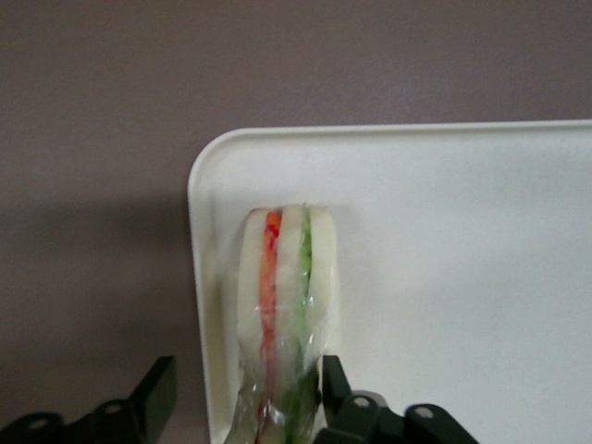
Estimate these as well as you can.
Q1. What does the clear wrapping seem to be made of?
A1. thin clear plastic

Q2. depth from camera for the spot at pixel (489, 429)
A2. Approx. 24.7 centimetres.

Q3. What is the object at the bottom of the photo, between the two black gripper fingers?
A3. a wrapped sandwich

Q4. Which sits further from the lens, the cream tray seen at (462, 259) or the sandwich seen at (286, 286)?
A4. The cream tray.

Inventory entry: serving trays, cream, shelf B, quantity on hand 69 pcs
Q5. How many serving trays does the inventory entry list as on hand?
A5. 69 pcs

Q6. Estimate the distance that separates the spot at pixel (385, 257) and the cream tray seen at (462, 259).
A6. Approx. 5.0 centimetres.

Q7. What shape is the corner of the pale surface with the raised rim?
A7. rounded

